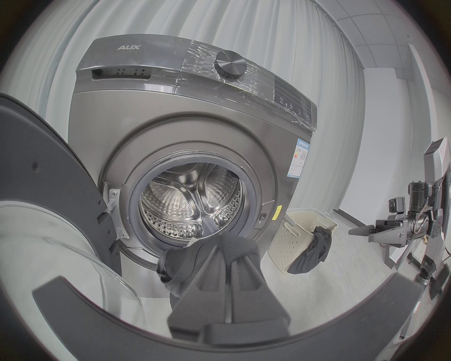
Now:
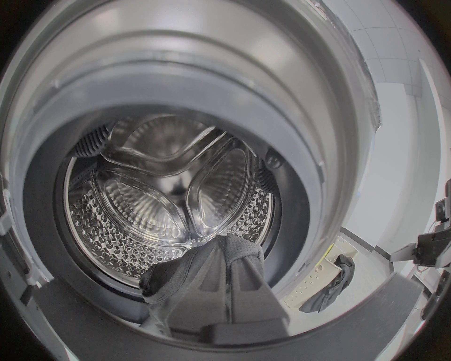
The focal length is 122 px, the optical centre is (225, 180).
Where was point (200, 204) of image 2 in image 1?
[205, 191]
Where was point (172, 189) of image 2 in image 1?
[186, 180]
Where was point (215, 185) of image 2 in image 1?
[215, 177]
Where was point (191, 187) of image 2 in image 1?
[199, 179]
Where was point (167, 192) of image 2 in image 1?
[184, 183]
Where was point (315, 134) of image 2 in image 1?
[240, 158]
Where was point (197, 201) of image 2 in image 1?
[203, 189]
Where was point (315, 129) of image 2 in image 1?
[240, 157]
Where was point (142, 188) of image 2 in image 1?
[167, 183]
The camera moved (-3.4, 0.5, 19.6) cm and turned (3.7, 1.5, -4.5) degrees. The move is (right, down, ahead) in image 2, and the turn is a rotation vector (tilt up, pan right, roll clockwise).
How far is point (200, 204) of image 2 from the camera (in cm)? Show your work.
Match in image 1: (205, 191)
Lens distortion: small
With the camera's turn undone = (205, 191) rotated by (-3.7, -1.5, 4.5) degrees = (200, 197)
Shift in y = 197 - 204 = -7 px, too small to triangulate
Depth ~ 38.3 cm
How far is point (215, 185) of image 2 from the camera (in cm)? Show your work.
Match in image 1: (215, 177)
Lens distortion: small
With the camera's turn undone = (215, 177) rotated by (-3.7, -1.5, 4.5) degrees = (212, 184)
Shift in x = 212 - 215 = -3 px, too small to triangulate
Depth ~ 39.0 cm
